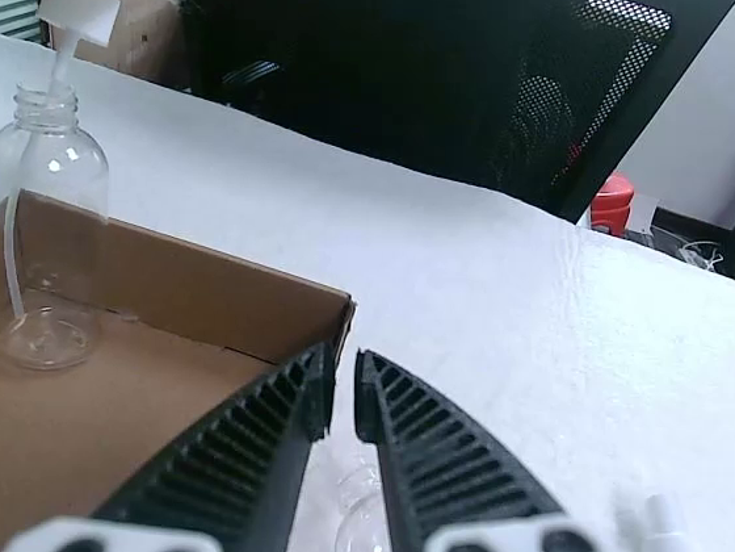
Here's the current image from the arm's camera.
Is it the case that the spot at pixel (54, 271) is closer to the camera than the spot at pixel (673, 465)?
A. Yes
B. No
A.
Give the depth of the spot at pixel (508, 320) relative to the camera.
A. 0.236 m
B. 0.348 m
B.
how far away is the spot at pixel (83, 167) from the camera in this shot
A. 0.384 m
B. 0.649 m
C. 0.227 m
C.
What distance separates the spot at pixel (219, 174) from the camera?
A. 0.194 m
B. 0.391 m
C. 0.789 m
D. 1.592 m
B.
